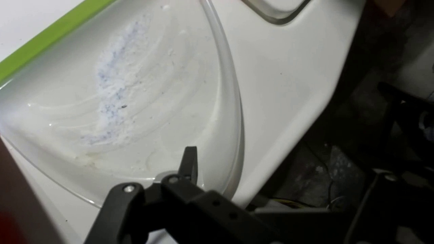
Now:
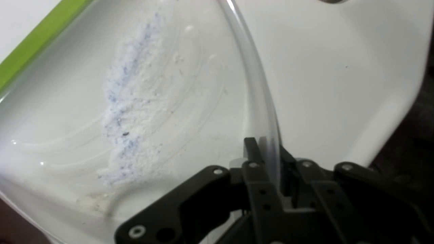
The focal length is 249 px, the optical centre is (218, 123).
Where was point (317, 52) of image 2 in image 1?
[263, 60]
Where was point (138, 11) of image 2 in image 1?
[130, 11]
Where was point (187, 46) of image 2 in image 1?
[166, 43]
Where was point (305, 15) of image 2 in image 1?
[256, 31]
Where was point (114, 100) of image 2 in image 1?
[102, 76]
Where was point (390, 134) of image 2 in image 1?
[311, 127]
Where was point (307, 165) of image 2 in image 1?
on the gripper
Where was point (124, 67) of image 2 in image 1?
[114, 52]
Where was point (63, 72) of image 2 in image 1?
[63, 49]
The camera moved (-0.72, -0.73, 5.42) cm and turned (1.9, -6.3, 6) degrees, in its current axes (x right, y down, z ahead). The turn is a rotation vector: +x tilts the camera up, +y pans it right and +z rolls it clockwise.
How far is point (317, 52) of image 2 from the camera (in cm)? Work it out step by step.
In image 1: (263, 60)
Lens distortion: small
Without the rotation = (263, 60) rotated by (-1.9, 6.3, -6) degrees = (285, 61)
Shift in x = 285 - 317 = -32 px
Pixels from centre = 285 - 218 = 67 px
Depth = (focal length * move right - pixels from centre * move ahead) / shift = (249 * (-0.72) - 67 * 5.42) / (-32) = (-179.28 - 363.14) / (-32) = -542.42 / (-32) = 17.0 cm
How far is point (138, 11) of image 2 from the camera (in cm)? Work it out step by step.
In image 1: (130, 11)
Lens distortion: small
Without the rotation = (130, 11) rotated by (-1.9, 6.3, -6) degrees = (151, 32)
Shift in y = 32 - 11 = 21 px
Pixels from centre = 32 - 123 = -91 px
Depth = (focal length * move down - pixels from centre * move ahead) / shift = (249 * (-0.73) - (-91) * 5.42) / 21 = (-181.77 - (-493.22)) / 21 = 311.45 / 21 = 14.8 cm
